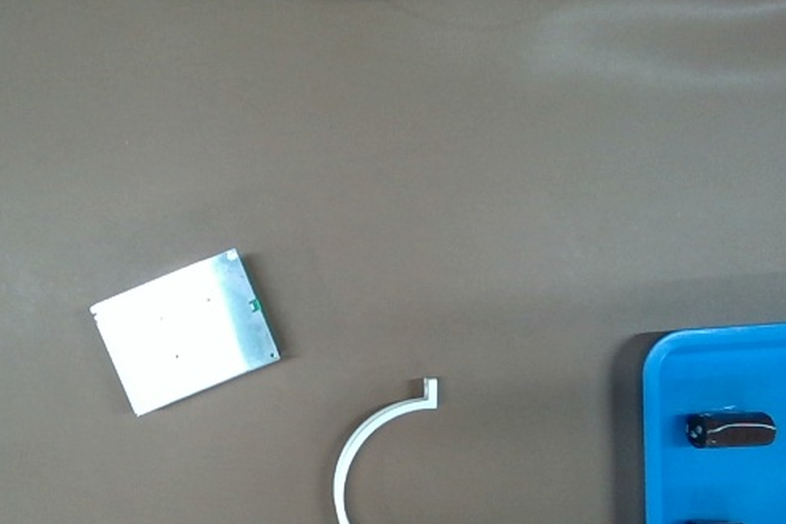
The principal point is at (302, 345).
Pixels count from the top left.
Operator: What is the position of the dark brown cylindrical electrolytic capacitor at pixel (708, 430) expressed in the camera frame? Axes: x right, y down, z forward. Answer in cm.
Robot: (35.0, 7.4, 53.1)
